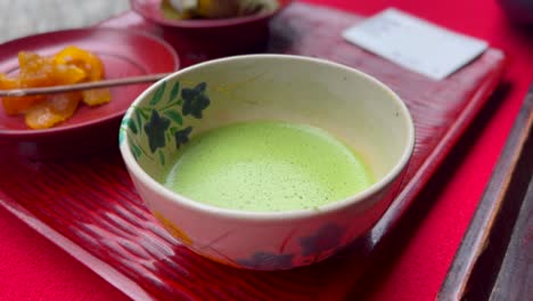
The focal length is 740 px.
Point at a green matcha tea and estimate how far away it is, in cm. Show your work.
Pixel: (268, 168)
Endpoints: (172, 168), (366, 168)
Size in pixels = 366 − 172 = 194 px
Real size ≈ 8.4 cm
Distance from the camera = focal length × real size ÷ size in pixels = 740 × 8.4 ÷ 194 = 32.0 cm
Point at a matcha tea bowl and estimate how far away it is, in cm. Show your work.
Pixel: (268, 157)
Endpoints: (124, 157), (411, 153)
Size in pixels = √((411 − 124)² + (157 − 153)²) = 287 px
Real size ≈ 12.4 cm
Distance from the camera = focal length × real size ÷ size in pixels = 740 × 12.4 ÷ 287 = 32.0 cm
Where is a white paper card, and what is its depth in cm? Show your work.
Pixel: (415, 43)
Endpoints: (347, 29), (475, 57)
Size in pixels = √((475 − 347)² + (57 − 29)²) = 131 px
Real size ≈ 8.3 cm
Distance from the camera = focal length × real size ÷ size in pixels = 740 × 8.3 ÷ 131 = 46.9 cm
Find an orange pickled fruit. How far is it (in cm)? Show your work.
Pixel: (47, 72)
Endpoints: (21, 67), (85, 76)
Size in pixels = √((85 − 21)² + (76 − 67)²) = 65 px
Real size ≈ 3.3 cm
Distance from the camera = focal length × real size ÷ size in pixels = 740 × 3.3 ÷ 65 = 37.6 cm
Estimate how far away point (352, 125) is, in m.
0.34
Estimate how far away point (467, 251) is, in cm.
30.1
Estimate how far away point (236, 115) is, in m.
0.35
